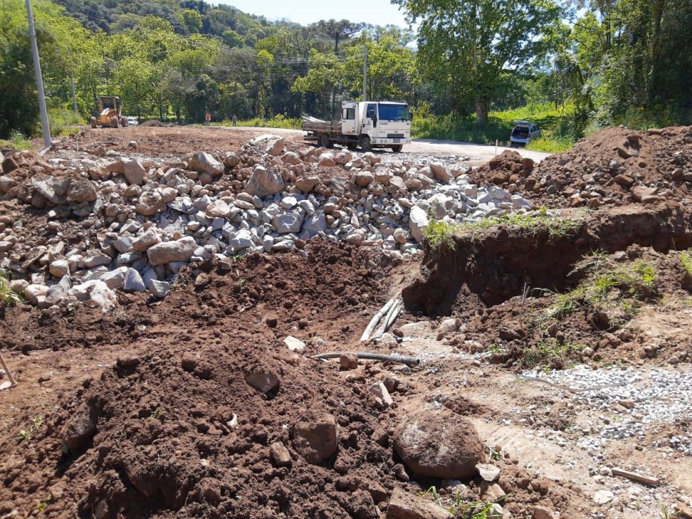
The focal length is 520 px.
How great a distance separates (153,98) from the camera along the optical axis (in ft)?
158

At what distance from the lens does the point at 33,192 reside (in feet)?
27.1

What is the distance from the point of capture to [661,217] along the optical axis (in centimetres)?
668

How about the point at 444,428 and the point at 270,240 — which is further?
the point at 270,240

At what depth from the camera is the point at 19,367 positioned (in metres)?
5.69

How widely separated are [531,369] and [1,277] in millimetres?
6806

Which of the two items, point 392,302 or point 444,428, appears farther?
point 392,302

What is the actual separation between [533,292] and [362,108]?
39.7 ft

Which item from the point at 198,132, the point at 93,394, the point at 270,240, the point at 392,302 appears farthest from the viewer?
the point at 198,132

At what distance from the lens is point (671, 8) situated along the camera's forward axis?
17.0 meters

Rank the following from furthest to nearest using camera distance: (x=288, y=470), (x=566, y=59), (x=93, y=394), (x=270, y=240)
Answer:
1. (x=566, y=59)
2. (x=270, y=240)
3. (x=93, y=394)
4. (x=288, y=470)

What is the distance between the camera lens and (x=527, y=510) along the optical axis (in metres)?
3.03

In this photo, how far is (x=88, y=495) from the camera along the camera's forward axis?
10.6ft

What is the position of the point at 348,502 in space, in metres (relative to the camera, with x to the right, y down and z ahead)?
(0.01, 1.41, 3.03)

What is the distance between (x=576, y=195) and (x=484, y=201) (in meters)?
1.41

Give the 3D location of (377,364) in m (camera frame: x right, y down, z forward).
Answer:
(0.31, 1.05, 5.23)

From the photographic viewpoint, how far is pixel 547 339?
4977 mm

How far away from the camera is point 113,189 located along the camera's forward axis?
27.6ft

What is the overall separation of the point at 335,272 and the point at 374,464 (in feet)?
14.2

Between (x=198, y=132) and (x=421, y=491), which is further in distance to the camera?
(x=198, y=132)

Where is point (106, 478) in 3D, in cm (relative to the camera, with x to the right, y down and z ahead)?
(-147, 134, 320)

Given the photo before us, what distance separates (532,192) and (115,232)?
21.9 feet

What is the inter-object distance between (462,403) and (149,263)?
5169 mm
